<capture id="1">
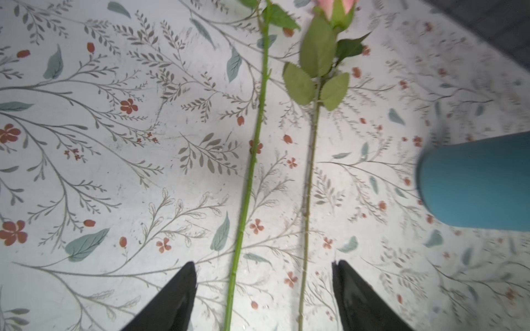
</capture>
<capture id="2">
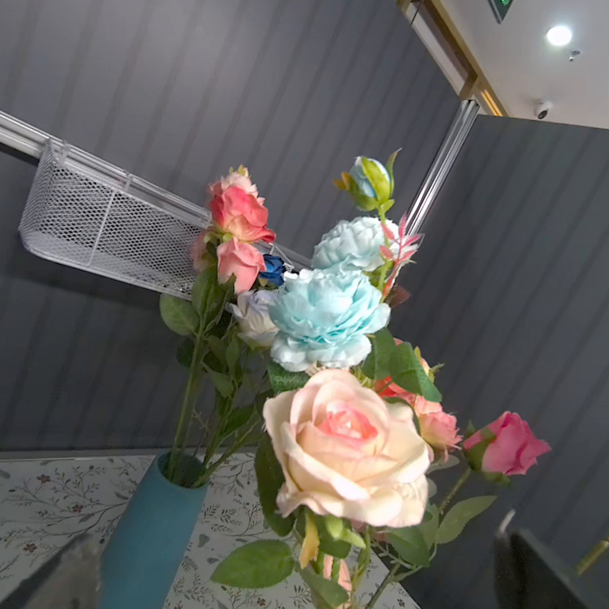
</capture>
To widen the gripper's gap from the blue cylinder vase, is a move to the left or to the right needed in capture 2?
right
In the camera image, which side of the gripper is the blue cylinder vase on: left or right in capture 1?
right
